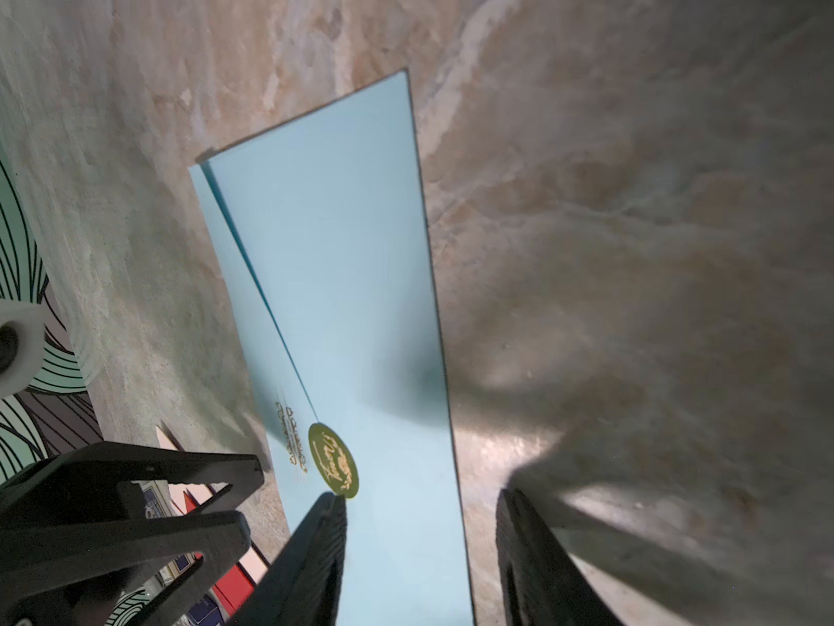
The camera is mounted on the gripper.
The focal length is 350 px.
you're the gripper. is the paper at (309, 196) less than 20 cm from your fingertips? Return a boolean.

True

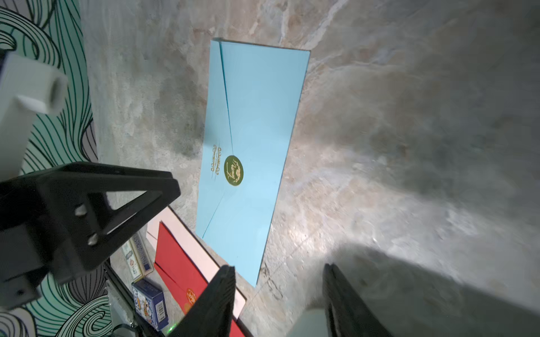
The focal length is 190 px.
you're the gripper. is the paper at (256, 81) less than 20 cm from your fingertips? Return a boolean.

True

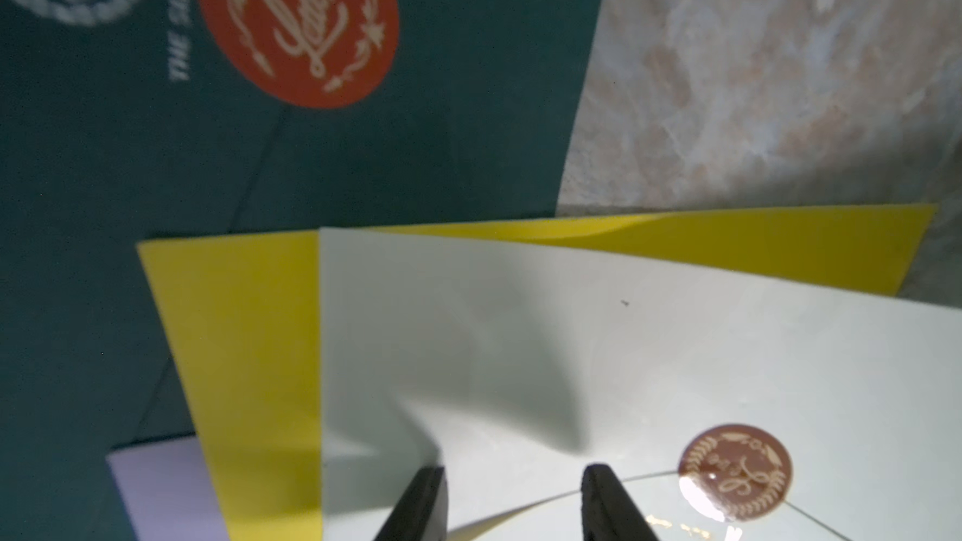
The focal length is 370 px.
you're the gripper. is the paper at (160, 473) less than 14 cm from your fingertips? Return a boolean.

True

